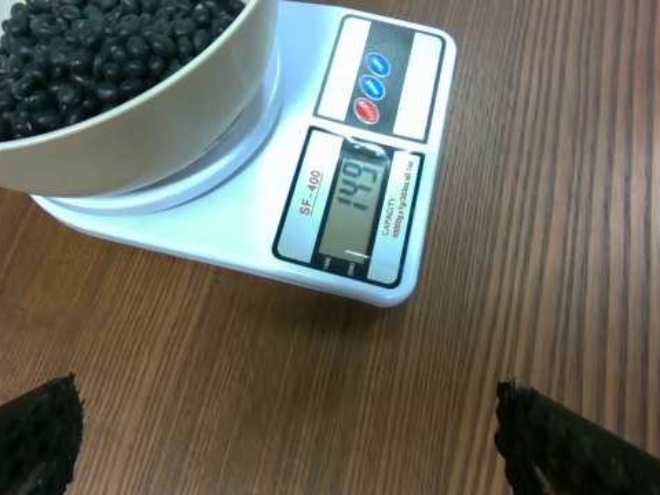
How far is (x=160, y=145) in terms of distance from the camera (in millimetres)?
138

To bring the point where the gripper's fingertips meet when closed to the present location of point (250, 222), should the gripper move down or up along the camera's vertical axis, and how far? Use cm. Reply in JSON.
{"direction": "up", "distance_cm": 4.5}

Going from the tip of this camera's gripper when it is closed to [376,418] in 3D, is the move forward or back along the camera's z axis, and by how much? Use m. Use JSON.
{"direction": "forward", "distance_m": 0.093}

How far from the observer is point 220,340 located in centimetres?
20.0

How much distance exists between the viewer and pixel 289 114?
21.4 cm

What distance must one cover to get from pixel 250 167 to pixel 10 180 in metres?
0.10

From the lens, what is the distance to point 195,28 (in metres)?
0.19

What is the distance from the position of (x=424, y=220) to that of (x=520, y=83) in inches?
4.14

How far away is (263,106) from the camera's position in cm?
20.0

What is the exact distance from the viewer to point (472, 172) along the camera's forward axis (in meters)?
0.23

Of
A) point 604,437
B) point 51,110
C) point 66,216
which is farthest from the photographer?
point 66,216

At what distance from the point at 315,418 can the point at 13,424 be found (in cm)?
13.4

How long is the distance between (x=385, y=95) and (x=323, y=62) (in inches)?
1.41

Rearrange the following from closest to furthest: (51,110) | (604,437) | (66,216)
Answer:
(604,437) < (51,110) < (66,216)

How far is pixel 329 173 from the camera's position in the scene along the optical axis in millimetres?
205

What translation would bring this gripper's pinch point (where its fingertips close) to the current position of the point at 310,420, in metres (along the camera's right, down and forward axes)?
(-0.001, 0.039, 0.093)

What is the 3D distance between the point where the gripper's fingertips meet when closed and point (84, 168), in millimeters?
96

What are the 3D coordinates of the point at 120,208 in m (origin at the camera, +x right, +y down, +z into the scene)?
(-0.093, -0.017, 0.191)

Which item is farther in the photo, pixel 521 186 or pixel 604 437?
pixel 521 186

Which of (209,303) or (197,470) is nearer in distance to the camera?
(197,470)

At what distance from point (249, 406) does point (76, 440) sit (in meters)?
0.10

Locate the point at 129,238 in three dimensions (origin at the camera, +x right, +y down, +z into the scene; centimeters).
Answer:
(-9.2, -0.4, 19.9)

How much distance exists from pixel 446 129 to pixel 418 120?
0.078 feet

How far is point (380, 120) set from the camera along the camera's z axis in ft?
0.71

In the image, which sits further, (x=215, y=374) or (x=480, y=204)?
(x=480, y=204)

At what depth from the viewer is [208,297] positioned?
208mm

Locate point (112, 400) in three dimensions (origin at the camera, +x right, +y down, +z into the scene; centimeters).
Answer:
(-9.8, 6.9, 19.3)
